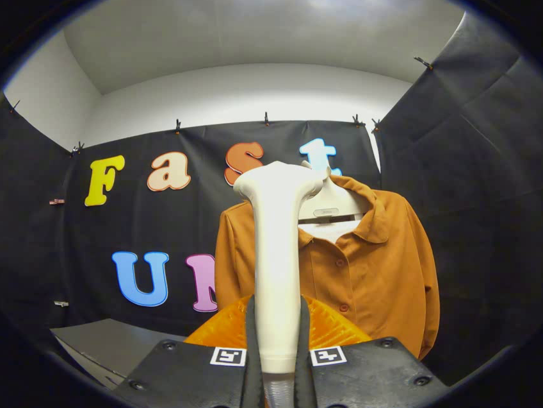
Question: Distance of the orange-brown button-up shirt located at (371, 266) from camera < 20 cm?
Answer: no

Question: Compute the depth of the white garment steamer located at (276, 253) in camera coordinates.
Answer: 12.2 cm

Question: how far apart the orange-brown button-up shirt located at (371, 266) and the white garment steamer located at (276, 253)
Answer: 28.5 cm

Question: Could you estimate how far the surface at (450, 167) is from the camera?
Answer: 56.4 cm

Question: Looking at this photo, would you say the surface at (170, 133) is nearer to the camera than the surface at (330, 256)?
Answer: no

